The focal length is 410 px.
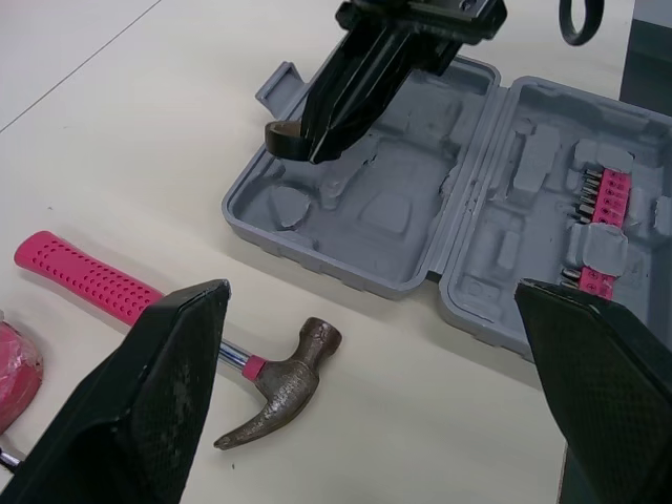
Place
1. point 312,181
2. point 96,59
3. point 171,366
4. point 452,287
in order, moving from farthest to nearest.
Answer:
1. point 96,59
2. point 312,181
3. point 452,287
4. point 171,366

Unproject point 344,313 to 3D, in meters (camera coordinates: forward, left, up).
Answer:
(0.219, -0.004, -0.032)

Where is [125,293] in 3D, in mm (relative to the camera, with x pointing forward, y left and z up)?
(207, 106, -21)

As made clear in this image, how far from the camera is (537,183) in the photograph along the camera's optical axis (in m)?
0.249

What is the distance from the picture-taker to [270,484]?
17.9 centimetres

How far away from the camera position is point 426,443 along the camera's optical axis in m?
0.191

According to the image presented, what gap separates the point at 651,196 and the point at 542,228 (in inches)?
2.94

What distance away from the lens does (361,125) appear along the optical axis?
0.627 feet

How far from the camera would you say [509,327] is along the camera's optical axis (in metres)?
0.212

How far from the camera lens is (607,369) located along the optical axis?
0.068 metres

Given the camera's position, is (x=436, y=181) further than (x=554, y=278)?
Yes

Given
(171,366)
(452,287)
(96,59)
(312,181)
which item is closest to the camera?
(171,366)

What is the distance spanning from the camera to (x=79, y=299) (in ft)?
0.712

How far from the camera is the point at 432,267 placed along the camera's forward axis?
0.217 m

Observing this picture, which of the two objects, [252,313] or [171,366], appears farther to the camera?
[252,313]

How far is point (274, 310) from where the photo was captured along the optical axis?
0.218m

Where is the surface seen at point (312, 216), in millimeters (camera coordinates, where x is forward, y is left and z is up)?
(240, 14, 21)

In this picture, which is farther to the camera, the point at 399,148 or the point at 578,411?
the point at 399,148

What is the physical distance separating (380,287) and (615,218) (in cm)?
14.5

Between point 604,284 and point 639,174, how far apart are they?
98 mm

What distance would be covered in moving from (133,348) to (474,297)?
0.591 ft

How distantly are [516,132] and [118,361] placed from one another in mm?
274

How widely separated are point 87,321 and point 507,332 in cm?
21.0
